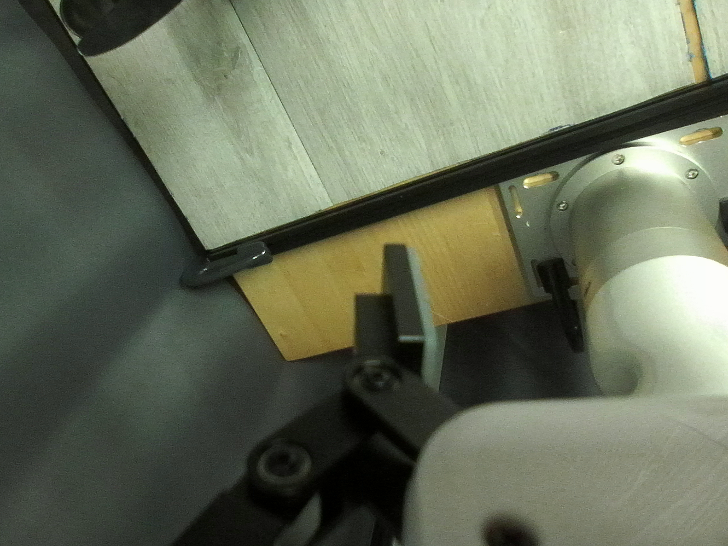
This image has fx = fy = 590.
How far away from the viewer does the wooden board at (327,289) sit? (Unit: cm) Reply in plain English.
Measured from the camera, the wooden board at (327,289) is 62.1 cm away.
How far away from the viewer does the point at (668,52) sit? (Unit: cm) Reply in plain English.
Measured from the camera, the point at (668,52) is 43.9 cm away.
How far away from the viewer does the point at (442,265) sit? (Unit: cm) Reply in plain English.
Measured from the camera, the point at (442,265) is 57.6 cm away.
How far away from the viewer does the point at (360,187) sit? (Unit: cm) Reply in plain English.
Measured from the camera, the point at (360,187) is 54.8 cm away.
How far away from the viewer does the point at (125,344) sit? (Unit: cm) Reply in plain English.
Measured from the camera, the point at (125,344) is 51.8 cm away.
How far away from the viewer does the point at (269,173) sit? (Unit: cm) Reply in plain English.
Measured from the camera, the point at (269,173) is 55.9 cm away.
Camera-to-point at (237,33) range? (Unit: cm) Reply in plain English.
The distance from the camera to the point at (237,33) is 49.3 cm.
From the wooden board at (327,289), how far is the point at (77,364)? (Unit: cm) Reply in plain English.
As the crow flies, the wooden board at (327,289) to the point at (77,364) is 25.1 cm.
